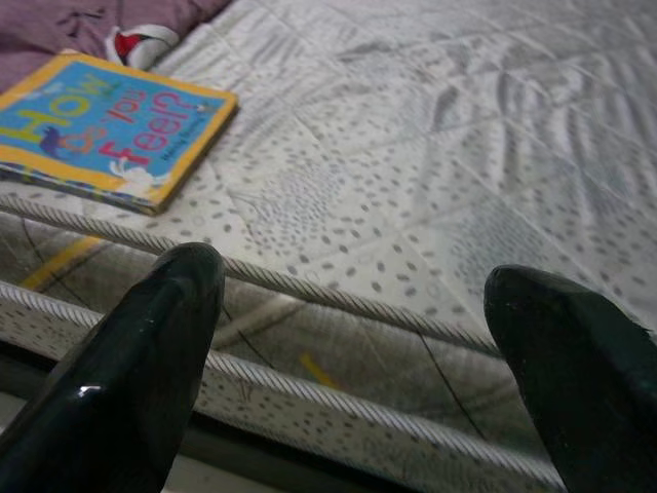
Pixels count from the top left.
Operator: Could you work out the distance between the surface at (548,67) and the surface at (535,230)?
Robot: The real-world distance between the surface at (548,67) and the surface at (535,230) is approximately 32.7 centimetres.
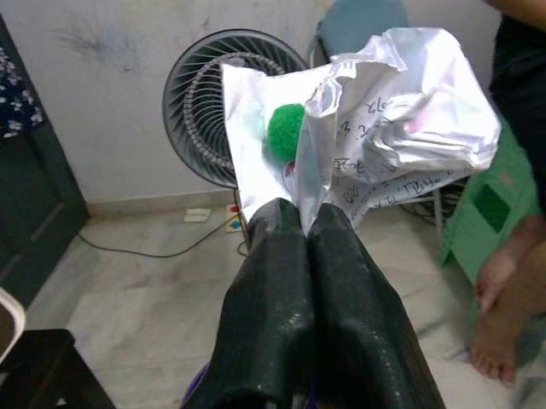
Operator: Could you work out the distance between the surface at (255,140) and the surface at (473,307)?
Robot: The real-world distance between the surface at (255,140) and the surface at (473,307) is approximately 104.1 centimetres.
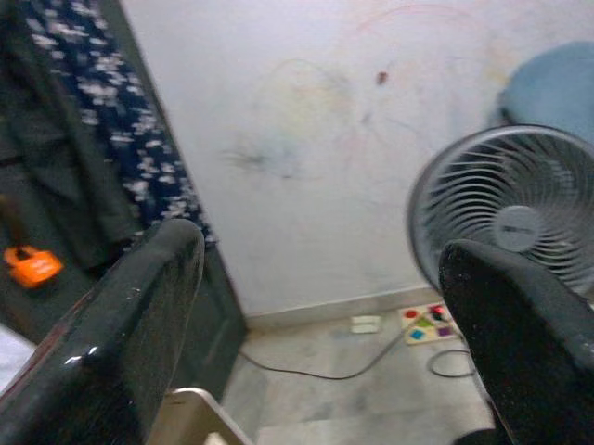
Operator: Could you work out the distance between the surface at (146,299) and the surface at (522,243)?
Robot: The real-world distance between the surface at (146,299) and the surface at (522,243) is approximately 53.3 centimetres.
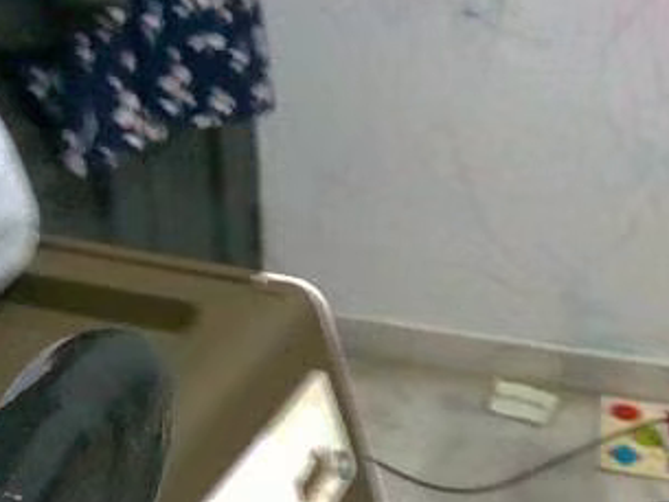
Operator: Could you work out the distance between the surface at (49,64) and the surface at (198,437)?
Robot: The real-world distance between the surface at (49,64) and the surface at (198,437) is approximately 71.2 centimetres.
